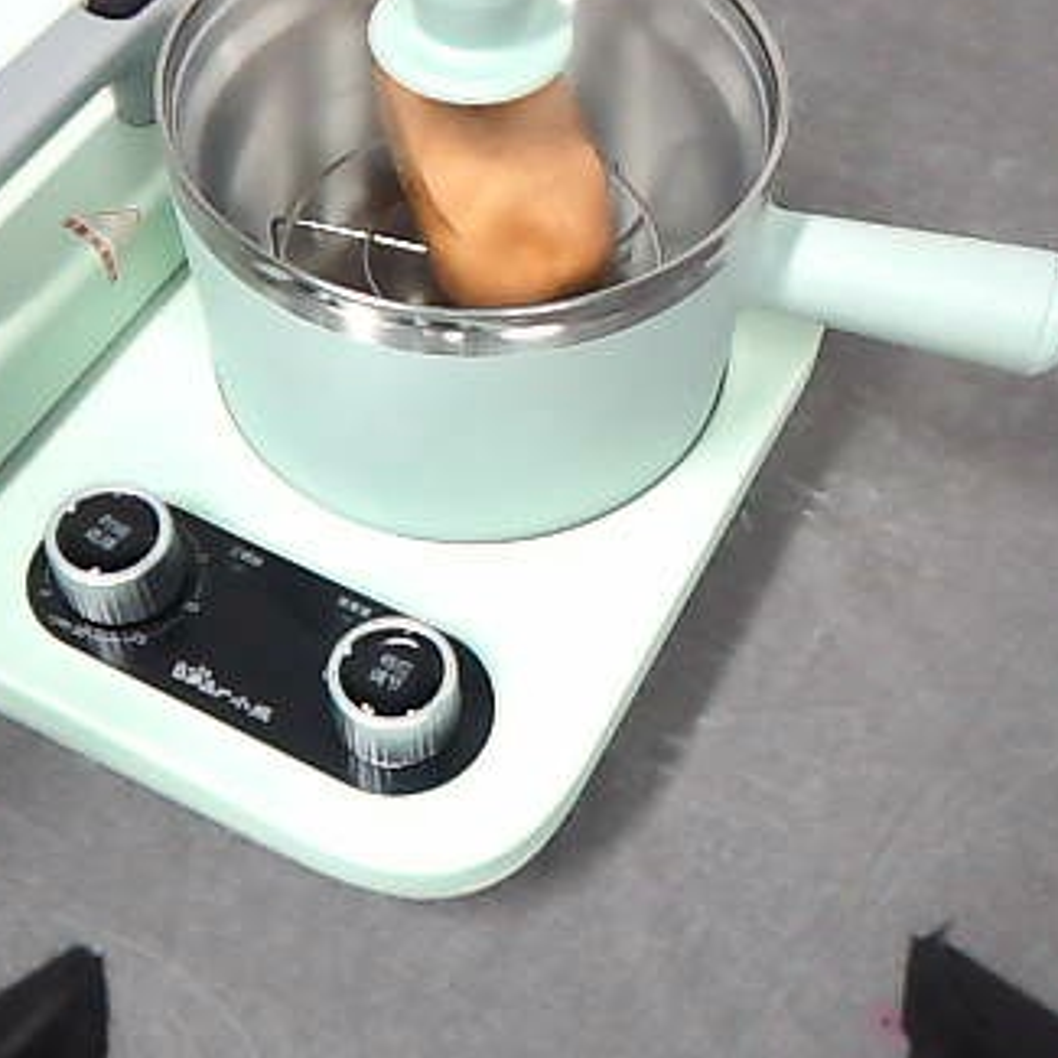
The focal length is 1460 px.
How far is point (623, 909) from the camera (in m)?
0.41
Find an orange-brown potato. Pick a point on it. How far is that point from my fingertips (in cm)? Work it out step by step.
Where the fingertips would meet: pixel (512, 991), depth ≈ 12.3 cm
Orange-brown potato: pixel (509, 174), depth ≈ 36.4 cm
Ahead = object depth - fingertip depth = 36.4 - 12.3 = 24.1 cm
Right of the fingertips ≈ 0.1 cm
Down from the fingertips ≈ -14.5 cm
Straight-line distance = √(ahead² + right² + down²) = √(24.1² + 0.1² + (-14.5)²) = 28.1 cm
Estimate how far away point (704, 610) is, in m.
0.46
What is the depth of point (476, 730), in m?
0.38
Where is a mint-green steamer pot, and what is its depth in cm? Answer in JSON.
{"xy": [457, 424], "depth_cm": 36.1}
